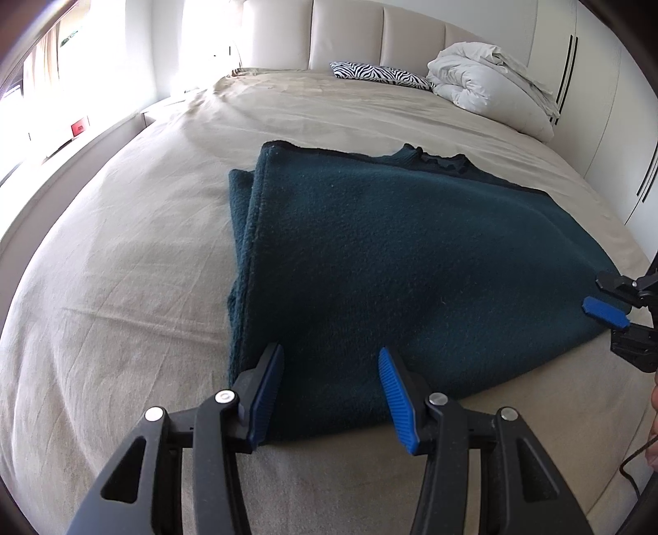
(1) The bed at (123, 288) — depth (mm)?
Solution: Its depth is about 125mm.
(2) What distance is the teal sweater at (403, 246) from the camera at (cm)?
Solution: Looks like 15.1cm.
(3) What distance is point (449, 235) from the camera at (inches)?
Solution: Roughly 6.4in from the viewpoint.
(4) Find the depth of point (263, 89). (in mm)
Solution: About 566mm from the camera.
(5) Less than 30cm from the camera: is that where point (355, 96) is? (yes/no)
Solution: No
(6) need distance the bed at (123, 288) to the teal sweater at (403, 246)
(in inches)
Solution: Roughly 7.3in.
